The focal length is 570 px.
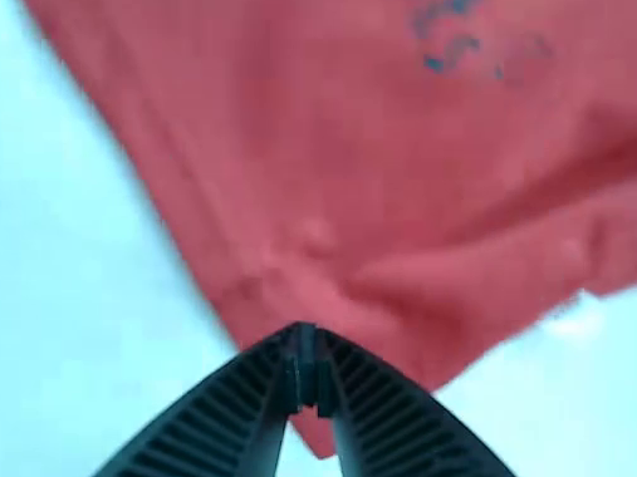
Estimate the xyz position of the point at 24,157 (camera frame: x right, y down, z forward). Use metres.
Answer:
(-0.080, -0.022, 0.159)

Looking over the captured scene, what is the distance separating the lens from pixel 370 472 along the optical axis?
0.08 metres

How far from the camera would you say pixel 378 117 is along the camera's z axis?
0.15 metres

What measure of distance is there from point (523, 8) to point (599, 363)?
0.317 ft

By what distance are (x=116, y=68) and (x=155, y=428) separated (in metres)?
0.10

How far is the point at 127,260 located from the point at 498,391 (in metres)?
0.11

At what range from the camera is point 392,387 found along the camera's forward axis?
0.341 feet

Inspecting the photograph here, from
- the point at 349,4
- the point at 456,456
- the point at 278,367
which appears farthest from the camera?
the point at 349,4

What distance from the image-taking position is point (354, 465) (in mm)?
89

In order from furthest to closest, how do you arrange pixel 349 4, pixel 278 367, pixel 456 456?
pixel 349 4
pixel 278 367
pixel 456 456

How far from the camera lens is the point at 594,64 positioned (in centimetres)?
13.9

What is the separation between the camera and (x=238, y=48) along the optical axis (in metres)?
0.15

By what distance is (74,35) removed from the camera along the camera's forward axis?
0.15m

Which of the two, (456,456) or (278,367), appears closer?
(456,456)

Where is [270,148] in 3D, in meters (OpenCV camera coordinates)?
(-0.013, -0.024, 0.152)

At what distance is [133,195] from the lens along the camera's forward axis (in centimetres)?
15.8

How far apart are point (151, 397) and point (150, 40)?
0.332ft

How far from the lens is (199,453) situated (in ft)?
0.29

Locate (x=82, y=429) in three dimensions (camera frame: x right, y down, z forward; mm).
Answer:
(-73, 59, 178)

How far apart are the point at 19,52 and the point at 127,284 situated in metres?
0.07

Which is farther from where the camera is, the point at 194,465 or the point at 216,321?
the point at 216,321

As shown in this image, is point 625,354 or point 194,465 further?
point 625,354
